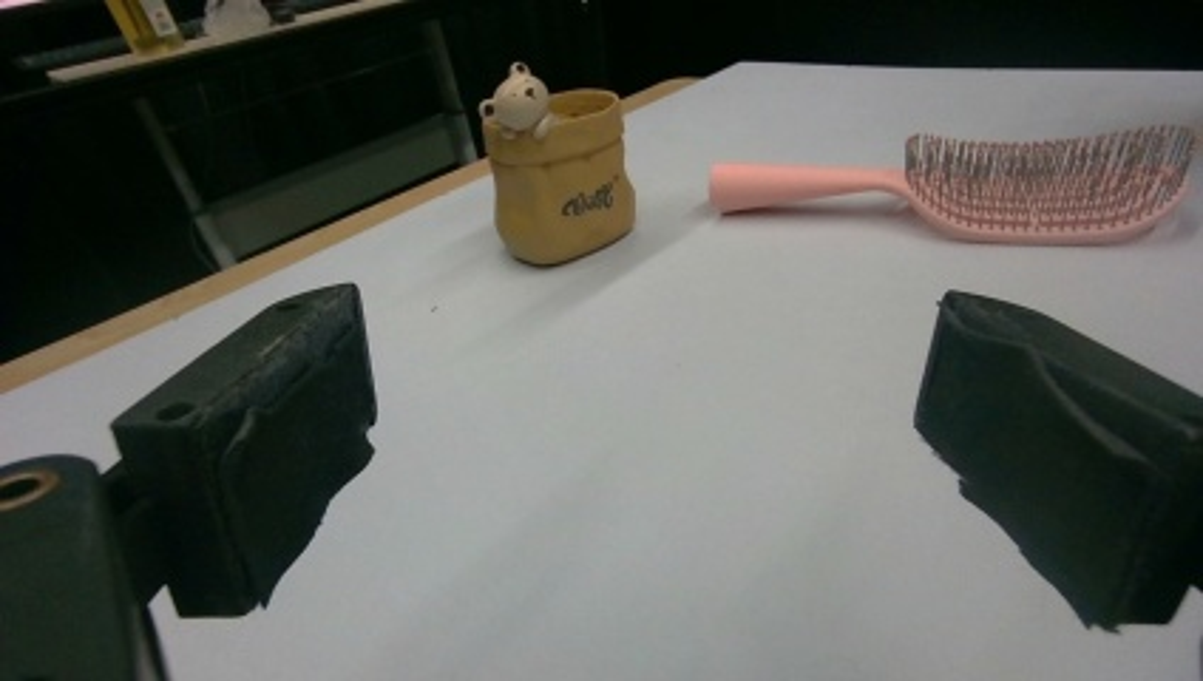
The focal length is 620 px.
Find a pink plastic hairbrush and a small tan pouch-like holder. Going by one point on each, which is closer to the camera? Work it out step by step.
Pink plastic hairbrush: pixel (1085, 191), depth ≈ 29.7 cm
Small tan pouch-like holder: pixel (566, 191), depth ≈ 33.0 cm
Depths: 29.7 < 33.0
Closer: pink plastic hairbrush
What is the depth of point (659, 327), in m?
0.291
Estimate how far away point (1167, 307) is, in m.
0.249
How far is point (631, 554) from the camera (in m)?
0.191
